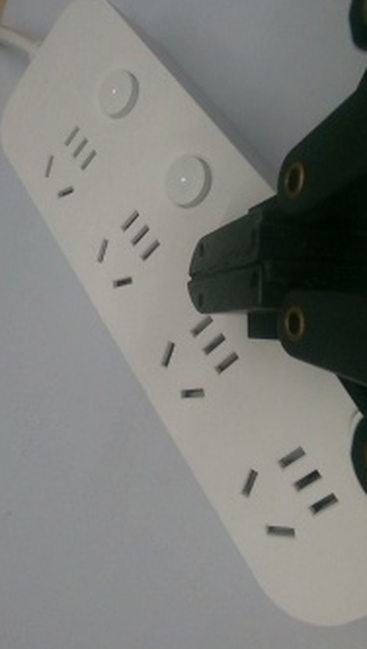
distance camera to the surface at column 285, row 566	10.6 cm.
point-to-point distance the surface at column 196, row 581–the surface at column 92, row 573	5.5 cm.
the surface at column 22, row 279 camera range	21.6 cm.
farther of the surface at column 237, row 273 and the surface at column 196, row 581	The surface at column 196, row 581.
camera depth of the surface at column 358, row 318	5.7 cm.
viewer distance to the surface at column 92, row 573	18.5 cm.
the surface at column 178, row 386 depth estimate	12.6 cm.
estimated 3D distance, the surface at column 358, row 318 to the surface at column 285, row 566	7.9 cm.
